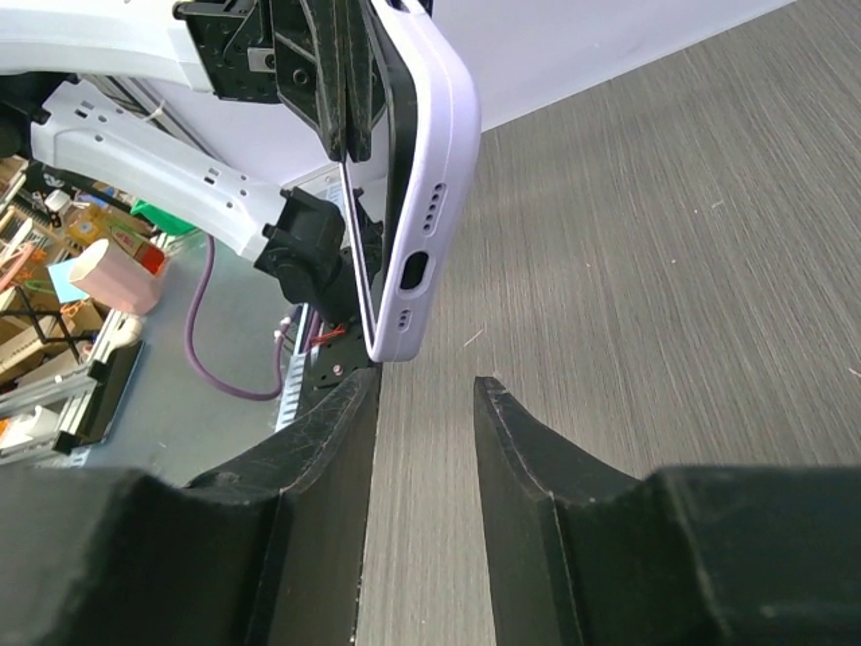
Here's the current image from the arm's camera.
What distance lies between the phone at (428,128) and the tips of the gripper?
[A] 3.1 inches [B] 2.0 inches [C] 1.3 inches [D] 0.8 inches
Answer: [A] 3.1 inches
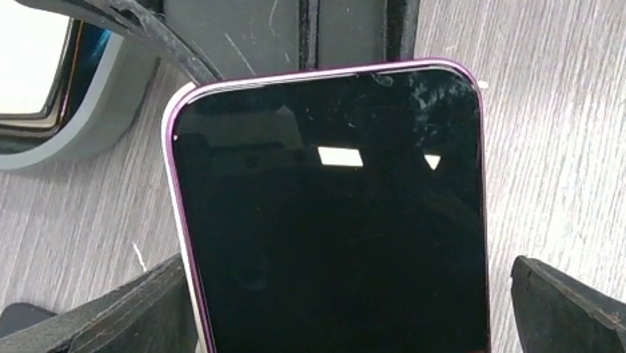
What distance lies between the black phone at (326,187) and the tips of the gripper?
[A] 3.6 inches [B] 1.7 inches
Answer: [B] 1.7 inches
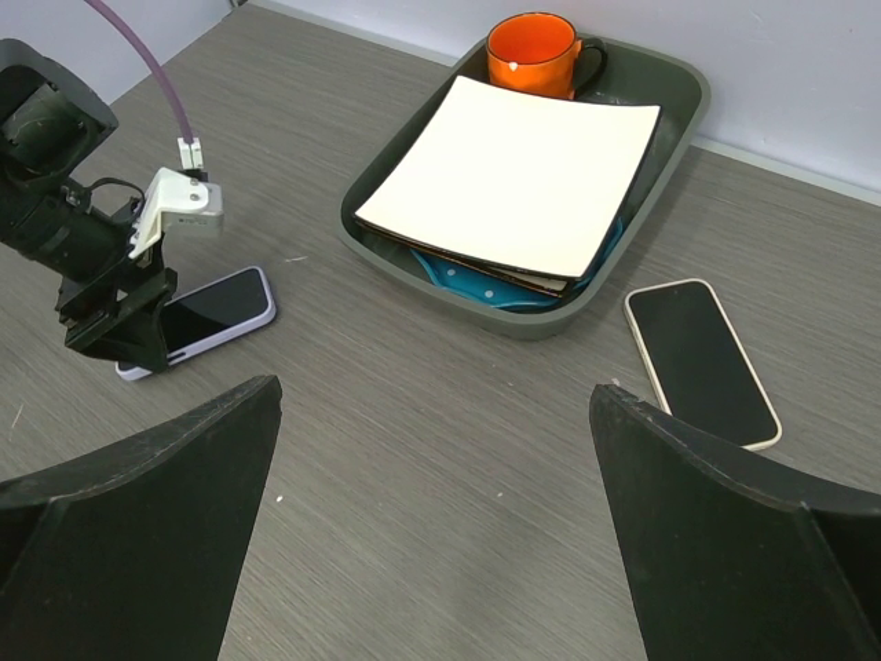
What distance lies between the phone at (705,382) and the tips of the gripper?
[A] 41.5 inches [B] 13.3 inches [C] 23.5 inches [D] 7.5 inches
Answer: [B] 13.3 inches
